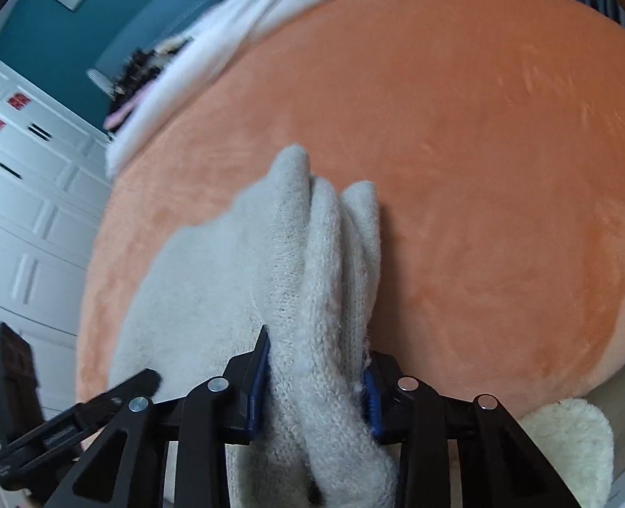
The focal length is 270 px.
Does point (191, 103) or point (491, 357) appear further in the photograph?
point (191, 103)

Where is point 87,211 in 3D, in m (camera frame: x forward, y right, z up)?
(1.311, -1.474, 0.301)

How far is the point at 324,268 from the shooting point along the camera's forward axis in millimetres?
108

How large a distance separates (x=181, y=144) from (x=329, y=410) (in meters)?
0.691

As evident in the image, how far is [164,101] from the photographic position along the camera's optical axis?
0.766m

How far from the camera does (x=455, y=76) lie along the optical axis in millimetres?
231

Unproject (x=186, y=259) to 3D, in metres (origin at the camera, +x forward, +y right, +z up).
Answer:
(0.223, -0.112, -0.004)

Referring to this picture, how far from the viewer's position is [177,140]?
2.044 ft

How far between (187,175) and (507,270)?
1.670 ft

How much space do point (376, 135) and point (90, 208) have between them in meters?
1.896

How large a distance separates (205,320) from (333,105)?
0.290 m

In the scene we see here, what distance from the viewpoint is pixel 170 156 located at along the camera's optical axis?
1.937 ft

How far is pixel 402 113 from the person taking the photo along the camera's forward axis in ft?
0.805

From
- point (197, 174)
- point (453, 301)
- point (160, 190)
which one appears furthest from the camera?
point (160, 190)

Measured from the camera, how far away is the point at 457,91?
220 mm

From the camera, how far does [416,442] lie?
51 mm

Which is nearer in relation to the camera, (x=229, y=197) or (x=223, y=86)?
(x=229, y=197)

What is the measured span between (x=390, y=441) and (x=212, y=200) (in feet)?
1.185

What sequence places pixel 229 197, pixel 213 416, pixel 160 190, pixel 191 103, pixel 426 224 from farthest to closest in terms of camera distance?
pixel 191 103 > pixel 160 190 > pixel 229 197 > pixel 426 224 > pixel 213 416

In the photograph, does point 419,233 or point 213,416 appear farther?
point 419,233

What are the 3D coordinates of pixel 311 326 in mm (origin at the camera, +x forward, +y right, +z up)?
(92, 0, -25)

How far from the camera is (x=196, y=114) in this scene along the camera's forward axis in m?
0.645
